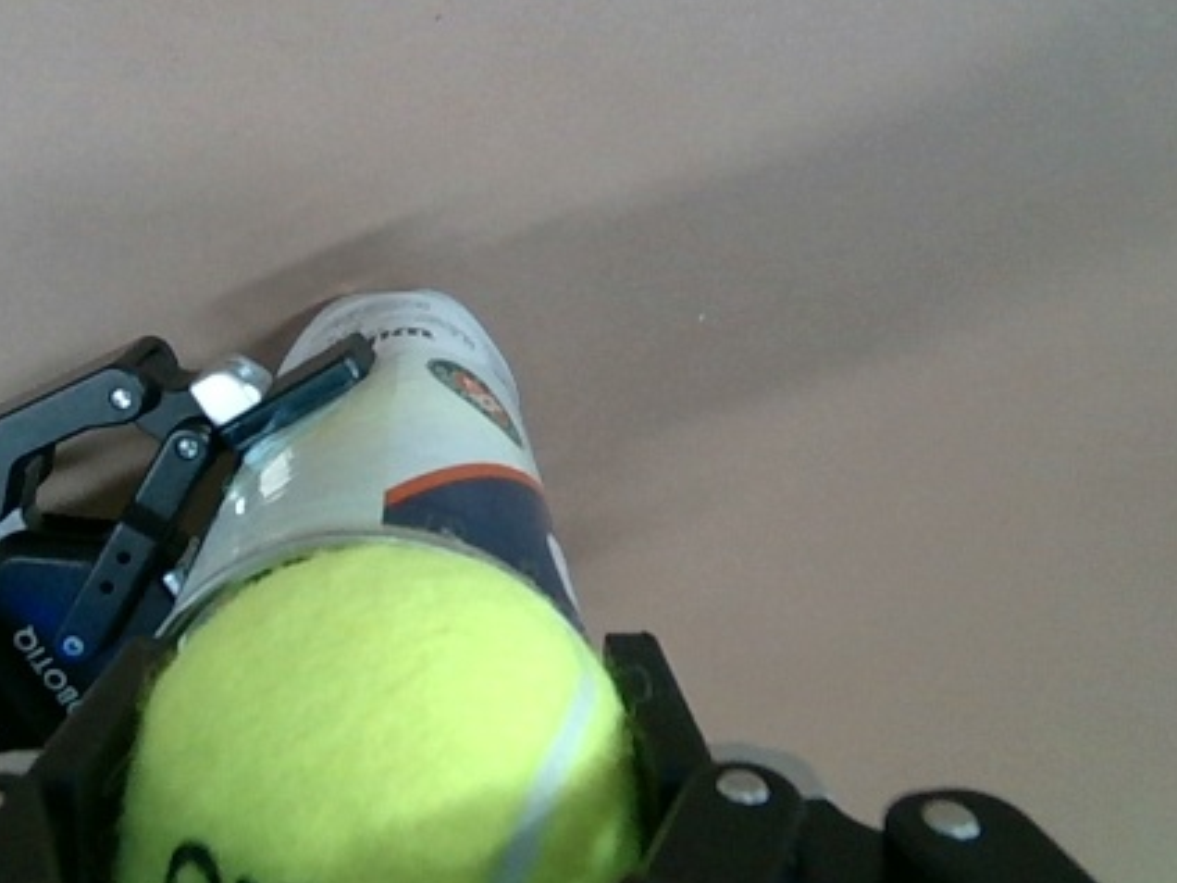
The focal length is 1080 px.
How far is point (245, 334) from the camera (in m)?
0.360
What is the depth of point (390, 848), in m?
0.104
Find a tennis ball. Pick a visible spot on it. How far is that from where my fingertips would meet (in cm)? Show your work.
Where the fingertips would meet: at (390, 676), depth ≈ 16.4 cm
Tennis ball: at (384, 751), depth ≈ 10.9 cm
Forward = object depth − fingertip depth = 10.9 − 16.4 = -5.5 cm
Right of the fingertips ≈ 0.3 cm
Down from the fingertips ≈ -1.2 cm
Total distance = √(forward² + right² + down²) = √((-5.5)² + 0.3² + (-1.2)²) = 5.6 cm
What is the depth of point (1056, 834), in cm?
43.2
